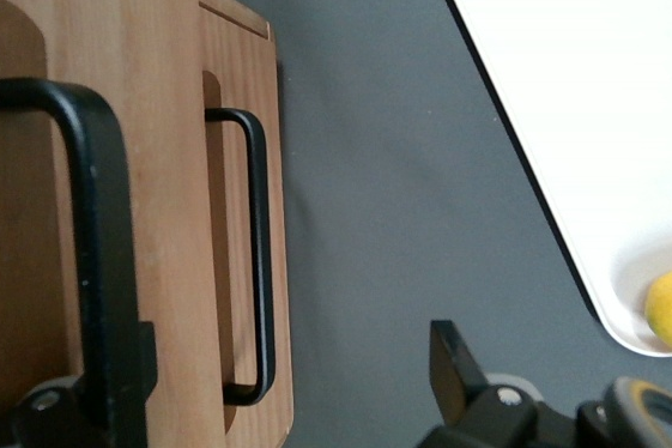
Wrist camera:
(1) Gripper needs to go left or right to reach the yellow lemon?
Solution: In the photo, the yellow lemon is found to the right of the gripper.
(2) Compute the distance along the gripper's forward axis from the finger tips to the yellow lemon.
Solution: The along-axis distance from the fingertips to the yellow lemon works out to 12.4 centimeters.
(3) What vertical jog, in the gripper's own frame, puts the fingertips in line with the matching handle at (236,394)?
Solution: The gripper's vertical error to the matching handle at (236,394), expressed in its own frame, is 8.8 centimeters down.
